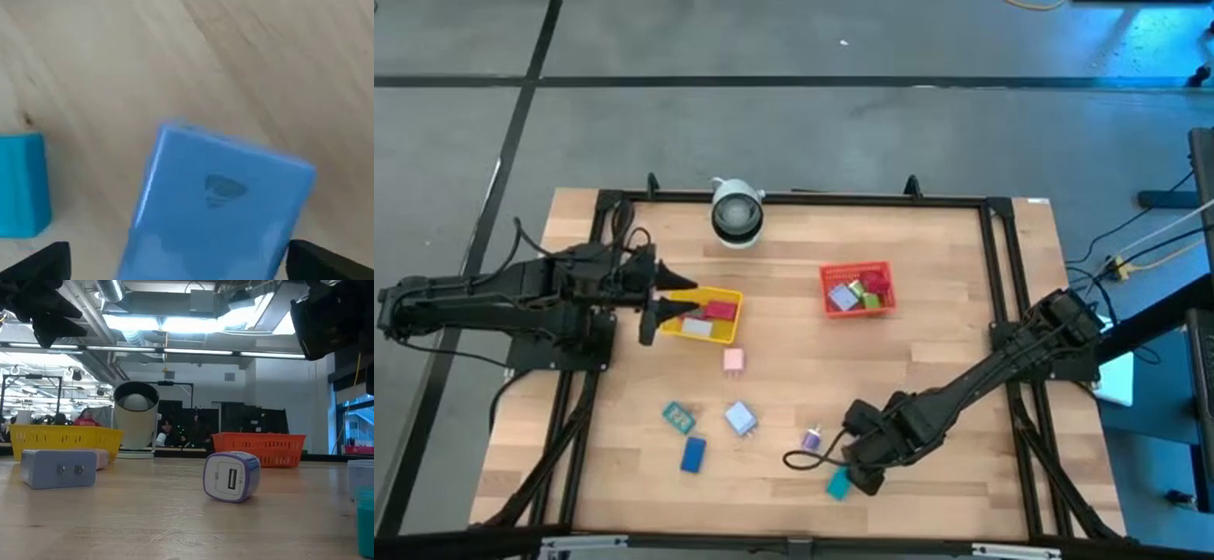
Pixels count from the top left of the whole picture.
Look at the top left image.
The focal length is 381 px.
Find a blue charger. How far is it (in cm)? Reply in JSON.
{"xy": [215, 243], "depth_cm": 10.3}
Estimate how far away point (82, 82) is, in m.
0.129
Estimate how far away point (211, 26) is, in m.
0.118
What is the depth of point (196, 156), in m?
0.099
